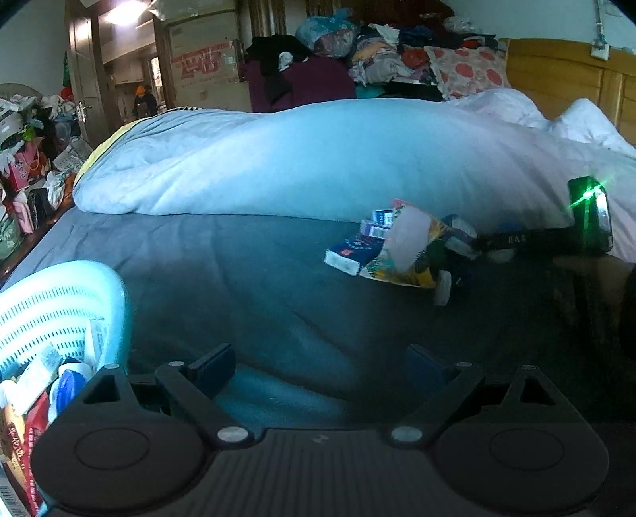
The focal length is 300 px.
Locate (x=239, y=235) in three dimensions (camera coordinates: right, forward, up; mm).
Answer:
(-145, 556, 94)

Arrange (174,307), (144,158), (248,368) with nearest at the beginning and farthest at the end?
1. (248,368)
2. (174,307)
3. (144,158)

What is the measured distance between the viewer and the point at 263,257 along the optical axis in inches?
19.51

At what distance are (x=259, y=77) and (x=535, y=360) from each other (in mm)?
1698

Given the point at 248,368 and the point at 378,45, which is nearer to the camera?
the point at 248,368

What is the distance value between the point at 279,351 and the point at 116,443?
0.301 m

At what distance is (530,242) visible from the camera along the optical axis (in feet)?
1.382

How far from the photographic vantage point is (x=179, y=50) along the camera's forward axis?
1.163 meters

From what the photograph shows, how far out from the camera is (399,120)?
1.671 ft

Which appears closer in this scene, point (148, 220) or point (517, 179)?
point (517, 179)

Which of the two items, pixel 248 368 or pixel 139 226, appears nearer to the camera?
pixel 248 368

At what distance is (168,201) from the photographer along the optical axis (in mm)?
637

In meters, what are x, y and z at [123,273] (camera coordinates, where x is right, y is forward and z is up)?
(-0.376, 0.501, 0.021)

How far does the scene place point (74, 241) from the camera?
0.644m

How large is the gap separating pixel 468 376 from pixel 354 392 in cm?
22.9

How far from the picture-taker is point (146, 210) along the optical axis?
67.2 centimetres

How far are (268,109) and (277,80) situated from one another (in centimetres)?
17.9

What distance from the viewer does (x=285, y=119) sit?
581 millimetres

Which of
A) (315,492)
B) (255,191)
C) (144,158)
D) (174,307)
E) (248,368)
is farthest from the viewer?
(144,158)

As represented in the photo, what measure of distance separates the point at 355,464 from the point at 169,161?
84.2 centimetres

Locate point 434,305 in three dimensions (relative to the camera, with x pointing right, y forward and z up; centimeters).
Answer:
(16.2, 38.3, -2.9)

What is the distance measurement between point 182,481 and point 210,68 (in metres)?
1.817

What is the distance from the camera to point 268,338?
36.4 cm
